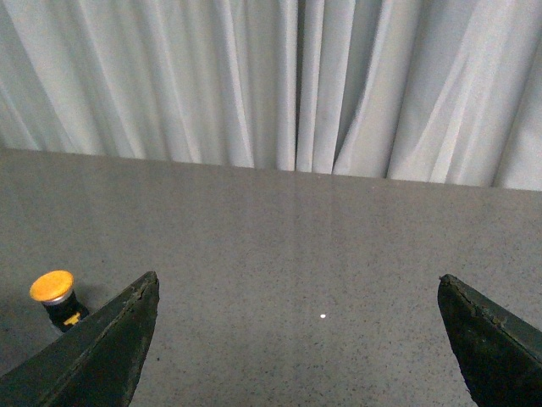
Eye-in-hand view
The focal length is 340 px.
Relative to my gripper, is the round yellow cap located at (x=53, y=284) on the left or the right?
left

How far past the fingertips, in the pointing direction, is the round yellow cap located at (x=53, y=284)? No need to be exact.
17 centimetres

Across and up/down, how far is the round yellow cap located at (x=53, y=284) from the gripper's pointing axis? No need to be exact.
left 22 centimetres, down 16 centimetres

